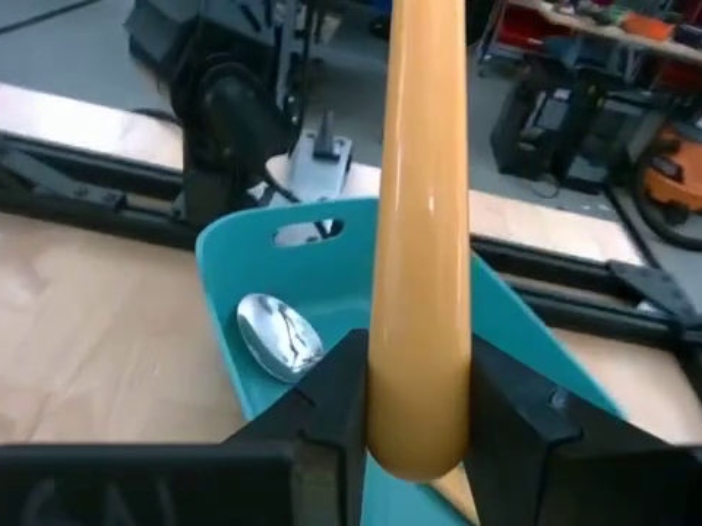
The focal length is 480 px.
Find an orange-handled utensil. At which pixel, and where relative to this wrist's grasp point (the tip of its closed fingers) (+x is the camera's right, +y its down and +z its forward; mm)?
(420, 219), offset (0, -27, -17)

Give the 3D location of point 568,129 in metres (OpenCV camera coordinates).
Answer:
(1.132, -0.697, 2.441)

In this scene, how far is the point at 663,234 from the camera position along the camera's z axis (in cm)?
231.1

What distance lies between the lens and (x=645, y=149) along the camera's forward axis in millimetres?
2557

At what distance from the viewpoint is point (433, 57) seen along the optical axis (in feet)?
0.340

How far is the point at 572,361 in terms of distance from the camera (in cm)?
21.7

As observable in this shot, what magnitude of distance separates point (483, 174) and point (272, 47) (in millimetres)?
2393

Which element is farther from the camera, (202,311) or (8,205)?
(8,205)

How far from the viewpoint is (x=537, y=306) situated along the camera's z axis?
1.136 ft

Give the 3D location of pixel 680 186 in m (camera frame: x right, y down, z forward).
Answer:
(1.742, -0.406, 2.448)

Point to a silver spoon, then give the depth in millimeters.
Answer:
[280, 329], 261 millimeters

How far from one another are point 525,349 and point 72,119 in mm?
452

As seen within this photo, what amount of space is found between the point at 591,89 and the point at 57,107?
8.112 feet

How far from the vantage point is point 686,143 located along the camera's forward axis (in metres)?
2.423

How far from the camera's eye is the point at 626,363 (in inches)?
13.37

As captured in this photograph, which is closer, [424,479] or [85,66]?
[424,479]

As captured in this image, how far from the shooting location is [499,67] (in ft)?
12.418

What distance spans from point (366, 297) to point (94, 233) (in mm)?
198

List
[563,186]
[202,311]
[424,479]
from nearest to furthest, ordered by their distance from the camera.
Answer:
[424,479] → [202,311] → [563,186]
